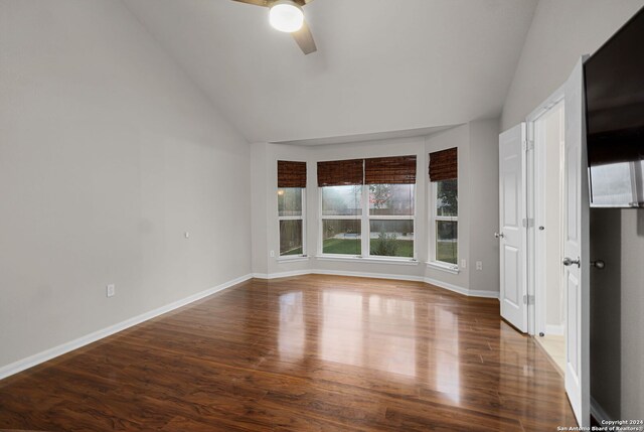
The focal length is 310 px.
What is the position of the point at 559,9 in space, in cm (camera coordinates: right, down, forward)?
(177, -154, 227)

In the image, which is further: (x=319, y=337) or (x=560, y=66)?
(x=319, y=337)

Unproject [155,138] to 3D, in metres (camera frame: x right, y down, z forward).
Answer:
(-1.95, -0.91, 3.57)

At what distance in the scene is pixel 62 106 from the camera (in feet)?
8.77

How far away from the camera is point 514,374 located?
227 cm

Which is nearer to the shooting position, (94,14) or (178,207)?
(94,14)

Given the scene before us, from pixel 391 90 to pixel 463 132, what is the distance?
48.5 inches

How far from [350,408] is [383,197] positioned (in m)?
3.83

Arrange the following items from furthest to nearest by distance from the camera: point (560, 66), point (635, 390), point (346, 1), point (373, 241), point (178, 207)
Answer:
point (373, 241)
point (178, 207)
point (346, 1)
point (560, 66)
point (635, 390)

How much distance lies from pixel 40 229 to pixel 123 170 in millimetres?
922

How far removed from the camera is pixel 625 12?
59.0 inches

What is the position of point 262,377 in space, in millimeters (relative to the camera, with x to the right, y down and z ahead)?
(-442, 1189, 2256)

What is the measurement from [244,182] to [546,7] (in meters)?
4.28

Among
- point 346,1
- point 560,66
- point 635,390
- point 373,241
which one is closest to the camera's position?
point 635,390

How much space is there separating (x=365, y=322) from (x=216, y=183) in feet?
9.50

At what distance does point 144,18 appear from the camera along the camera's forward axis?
11.0 ft

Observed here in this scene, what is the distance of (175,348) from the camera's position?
275 cm

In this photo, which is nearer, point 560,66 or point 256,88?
point 560,66

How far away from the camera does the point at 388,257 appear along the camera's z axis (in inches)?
207

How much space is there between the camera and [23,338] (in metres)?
2.42

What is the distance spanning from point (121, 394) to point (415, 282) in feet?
13.3

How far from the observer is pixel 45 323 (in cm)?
256

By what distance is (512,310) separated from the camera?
125 inches
